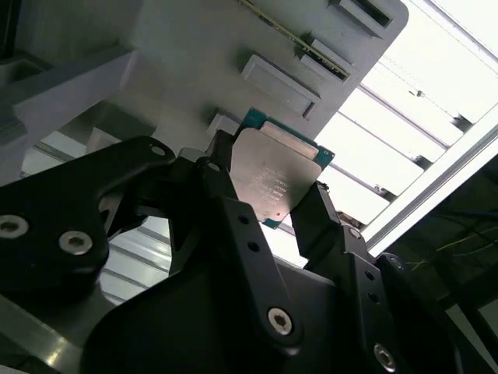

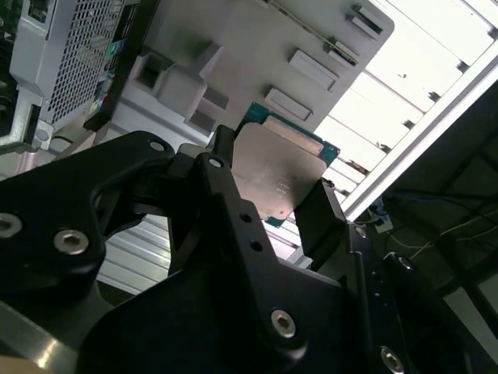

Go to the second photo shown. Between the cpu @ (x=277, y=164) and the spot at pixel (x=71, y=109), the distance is 24 centimetres.
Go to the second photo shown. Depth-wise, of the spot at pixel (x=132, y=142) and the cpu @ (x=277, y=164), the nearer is the spot at pixel (x=132, y=142).
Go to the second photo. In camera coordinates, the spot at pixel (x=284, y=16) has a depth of 32 centimetres.
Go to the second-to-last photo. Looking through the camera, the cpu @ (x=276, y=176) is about 14 centimetres away.
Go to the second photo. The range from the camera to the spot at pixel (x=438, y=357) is 9 centimetres.
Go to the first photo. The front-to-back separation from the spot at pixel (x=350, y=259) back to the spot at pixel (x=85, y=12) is 10 centimetres.
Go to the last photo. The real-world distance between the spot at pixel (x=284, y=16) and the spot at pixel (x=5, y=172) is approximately 29 centimetres.
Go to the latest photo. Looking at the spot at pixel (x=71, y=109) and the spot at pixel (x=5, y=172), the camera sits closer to the spot at pixel (x=5, y=172).
